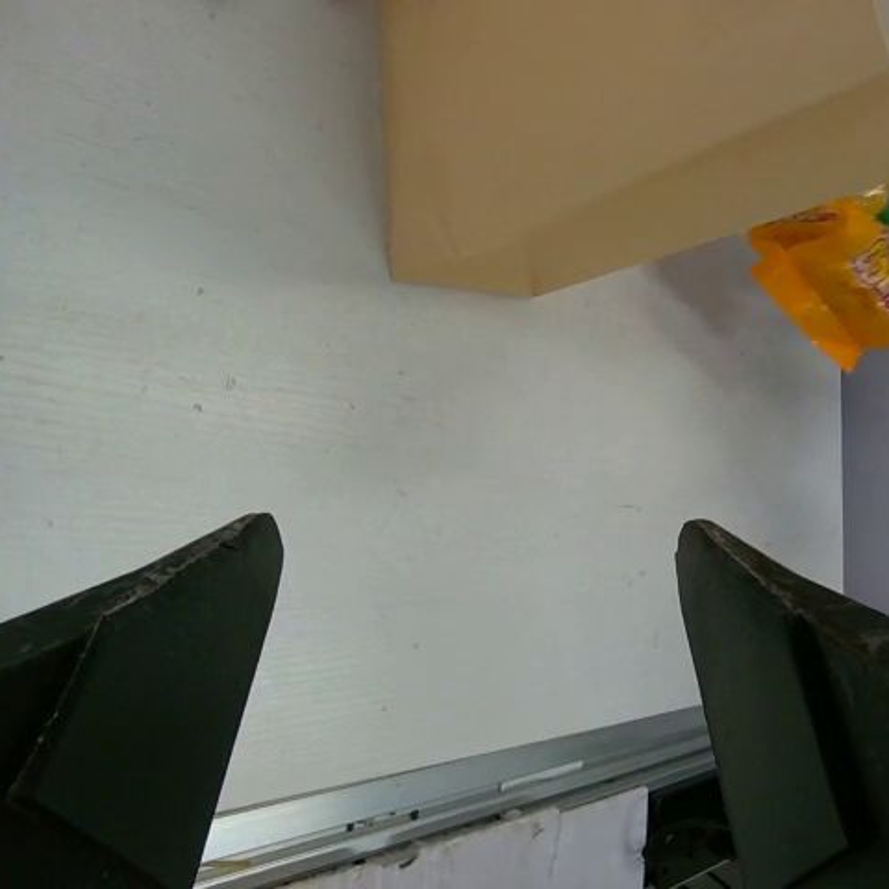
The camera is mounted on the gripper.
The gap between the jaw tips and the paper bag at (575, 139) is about 204 mm.
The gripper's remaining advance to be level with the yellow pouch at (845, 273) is 316 mm.
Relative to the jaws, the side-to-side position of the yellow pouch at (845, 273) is 232 mm right.
